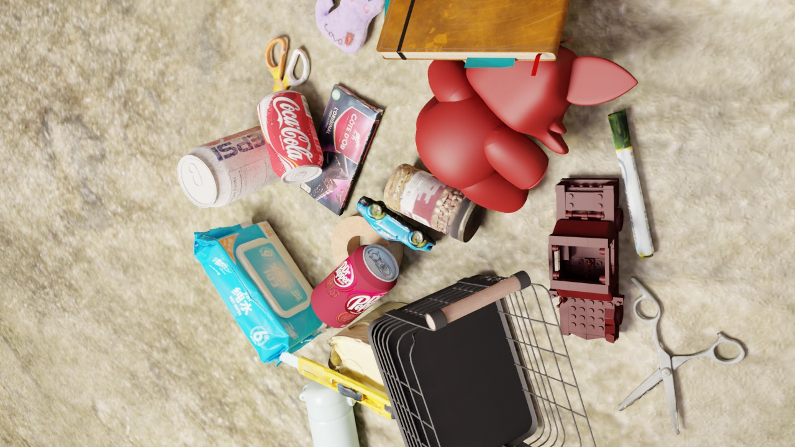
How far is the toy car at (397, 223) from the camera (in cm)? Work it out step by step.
Edges: (358, 200), (430, 250)
Actual size ≈ 10.4 cm
Size in the image = √((430 − 358)² + (250 − 200)²) = 88 px
Focal length ≈ 570 px
Depth = focal length × actual size / size in the image = 570 × 10.4 / 88 = 67.4 cm
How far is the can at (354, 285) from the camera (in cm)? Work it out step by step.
Edges: (319, 319), (391, 253)
Actual size ≈ 12.0 cm
Size in the image = √((391 − 319)² + (319 − 253)²) = 98 px
Depth = focal length × actual size / size in the image = 570 × 12.0 / 98 = 69.8 cm
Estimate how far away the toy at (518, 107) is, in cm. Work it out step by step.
Edges: (428, 81), (637, 82)
Actual size ≈ 19.8 cm
Size in the image = √((637 − 428)² + (82 − 81)²) = 209 px
Depth = focal length × actual size / size in the image = 570 × 19.8 / 209 = 54.0 cm
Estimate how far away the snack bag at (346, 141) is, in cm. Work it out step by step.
Edges: (359, 96), (320, 202)
Actual size ≈ 14.3 cm
Size in the image = √((359 − 320)² + (202 − 96)²) = 113 px
Depth = focal length × actual size / size in the image = 570 × 14.3 / 113 = 72.1 cm
